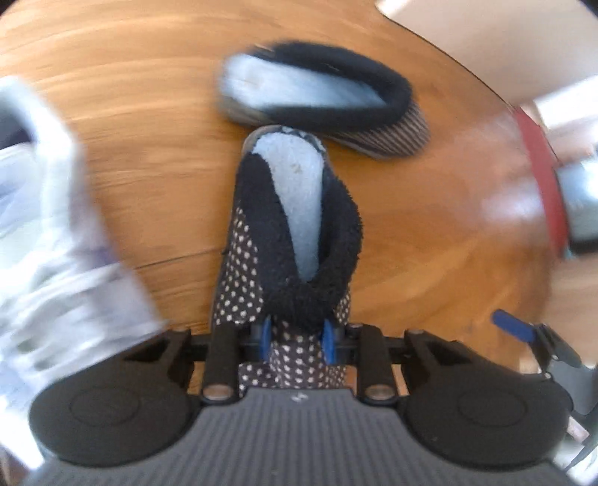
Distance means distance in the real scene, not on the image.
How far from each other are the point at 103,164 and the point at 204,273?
12.8cm

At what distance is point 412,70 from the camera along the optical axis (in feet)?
1.256

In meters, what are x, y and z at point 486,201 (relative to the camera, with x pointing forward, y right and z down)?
(0.401, 0.332, -0.069)

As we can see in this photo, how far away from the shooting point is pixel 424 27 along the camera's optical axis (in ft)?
1.384

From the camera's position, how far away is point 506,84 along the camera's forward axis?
584mm

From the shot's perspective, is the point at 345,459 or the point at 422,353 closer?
the point at 345,459

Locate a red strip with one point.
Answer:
[541,179]

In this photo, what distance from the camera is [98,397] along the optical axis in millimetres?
45

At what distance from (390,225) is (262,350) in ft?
0.729

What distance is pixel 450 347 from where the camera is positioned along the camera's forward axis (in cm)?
8.0

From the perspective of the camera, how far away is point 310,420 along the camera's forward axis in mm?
50

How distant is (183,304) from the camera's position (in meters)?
0.190

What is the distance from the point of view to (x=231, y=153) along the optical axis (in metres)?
0.229

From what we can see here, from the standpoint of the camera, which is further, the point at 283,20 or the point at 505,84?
the point at 505,84

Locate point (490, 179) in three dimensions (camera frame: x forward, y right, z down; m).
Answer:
(0.427, 0.368, -0.118)

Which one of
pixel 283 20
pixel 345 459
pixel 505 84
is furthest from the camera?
pixel 505 84

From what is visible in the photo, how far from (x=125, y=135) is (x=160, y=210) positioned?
0.079 m

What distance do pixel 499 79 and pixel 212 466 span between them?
98.9cm
